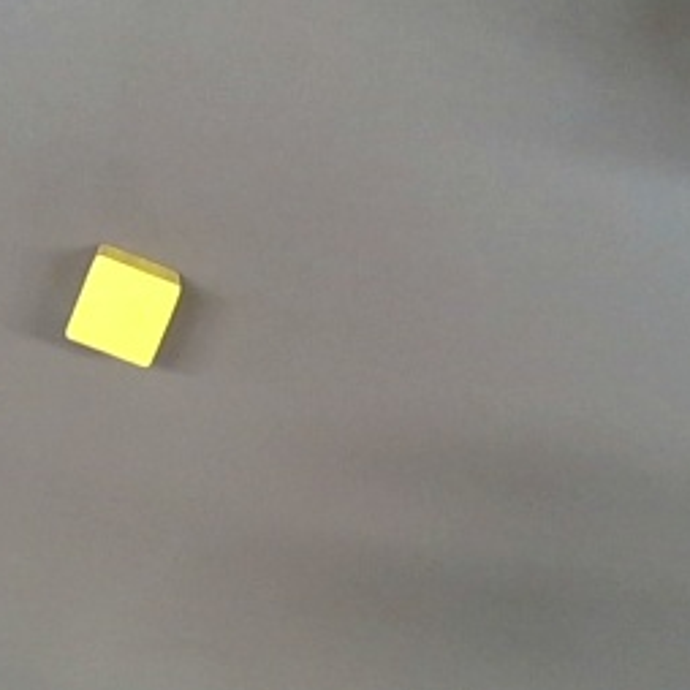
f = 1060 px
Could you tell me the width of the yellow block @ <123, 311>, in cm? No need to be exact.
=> 5 centimetres.
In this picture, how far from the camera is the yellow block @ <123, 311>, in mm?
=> 570 millimetres.
